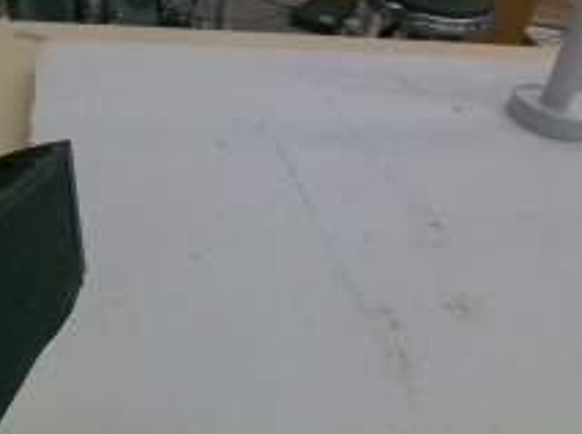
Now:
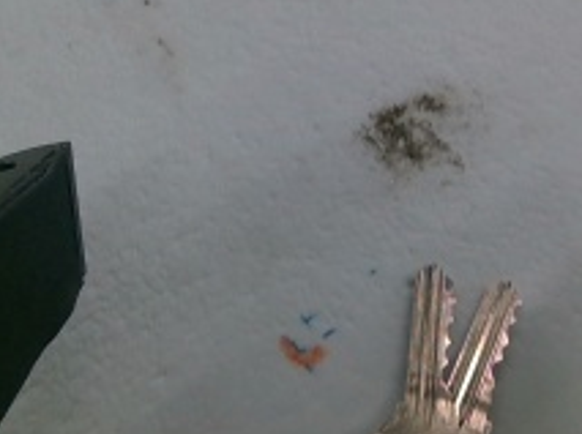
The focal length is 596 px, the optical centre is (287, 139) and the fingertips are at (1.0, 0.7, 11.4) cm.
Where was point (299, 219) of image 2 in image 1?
out of view
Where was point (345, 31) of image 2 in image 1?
[525, 394]
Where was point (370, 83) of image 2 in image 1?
out of view
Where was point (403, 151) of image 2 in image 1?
out of view
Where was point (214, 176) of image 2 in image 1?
out of view
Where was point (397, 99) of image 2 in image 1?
out of view
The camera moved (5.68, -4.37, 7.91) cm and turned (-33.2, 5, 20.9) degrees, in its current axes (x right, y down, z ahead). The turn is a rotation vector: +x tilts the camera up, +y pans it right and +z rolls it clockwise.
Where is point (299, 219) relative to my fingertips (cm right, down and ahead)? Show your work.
Same point in image 1: out of view, so can't triangulate
Depth ≈ 12.9 cm
Right of the camera = (x − centre x) × depth ÷ focal length = (299 − 287) × 12.9 ÷ 596 = 0.3 cm
Down from the camera = (y − centre y) × depth ÷ focal length = (219 − 139) × 12.9 ÷ 596 = 1.7 cm
Offset = (right, down, depth) − fingertips = (0.3, 1.7, 12.9) − (1.0, 0.7, 11.4) = (-0.7, 1.0, 1.5) cm
Between the fingers? maybe
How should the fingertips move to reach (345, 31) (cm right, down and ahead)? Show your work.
Same point in image 1: (525, 394)
Lens distortion: small
Without the rotation = (525, 394) rotated by (33.2, -5, -20.9) degrees = (469, -47)
Shift in x = 469 − 345 = 124 px
Pixels from centre = 469 − 287 = 182 px
Depth = (focal length × move right − pixels from centre × move ahead) ÷ shift = (596 × 5.68 − 182 × 7.91) ÷ 124 = (3385.28 − 1439.62) ÷ 124 = 1945.66 ÷ 124 = 15.7 cm
Right of the camera = (x − centre x) × depth ÷ focal length = (345 − 287) × 15.7 ÷ 596 = 1.5 cm
Down from the camera = (y − centre y) × depth ÷ focal length = (31 − 139) × 15.7 ÷ 596 = -2.8 cm
Offset = (right, down, depth) − fingertips = (1.5, -2.8, 15.7) − (1.0, 0.7, 11.4) = (0.5, -3.5, 4.3) cm
Between the fingers? no
